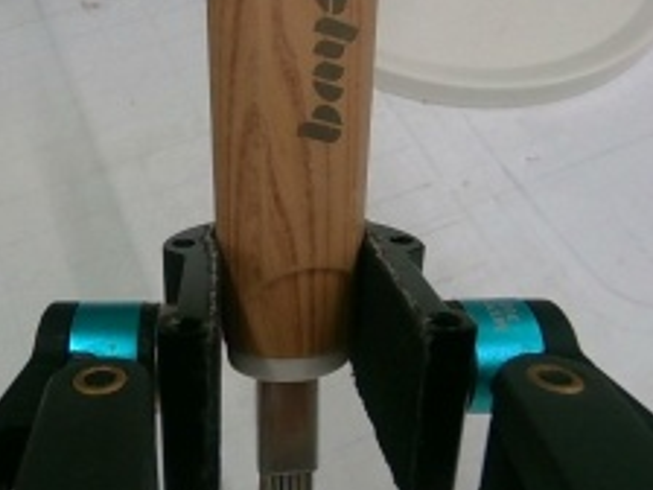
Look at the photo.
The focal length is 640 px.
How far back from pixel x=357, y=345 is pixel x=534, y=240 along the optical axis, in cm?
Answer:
~15.1cm
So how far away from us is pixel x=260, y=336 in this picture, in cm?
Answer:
~9.3cm
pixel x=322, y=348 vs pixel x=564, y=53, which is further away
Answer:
pixel x=564, y=53
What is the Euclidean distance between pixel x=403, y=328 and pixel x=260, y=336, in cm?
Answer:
~2.3cm
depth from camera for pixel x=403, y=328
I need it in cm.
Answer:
~8.1cm
